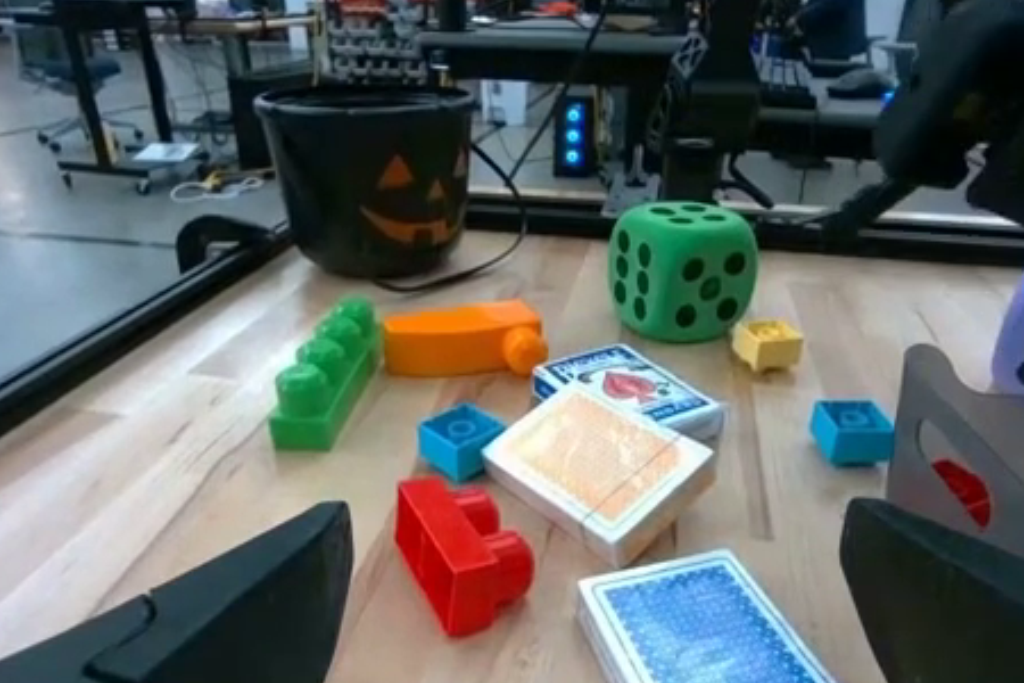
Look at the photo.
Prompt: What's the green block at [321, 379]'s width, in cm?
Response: About 4.5cm

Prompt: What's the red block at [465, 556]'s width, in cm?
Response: About 4.3cm

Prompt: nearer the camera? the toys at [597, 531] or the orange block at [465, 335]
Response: The toys

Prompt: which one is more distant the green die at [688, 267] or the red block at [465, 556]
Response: The green die

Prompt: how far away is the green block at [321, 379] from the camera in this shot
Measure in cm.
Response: About 39.2cm

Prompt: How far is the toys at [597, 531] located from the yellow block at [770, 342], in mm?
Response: About 223mm

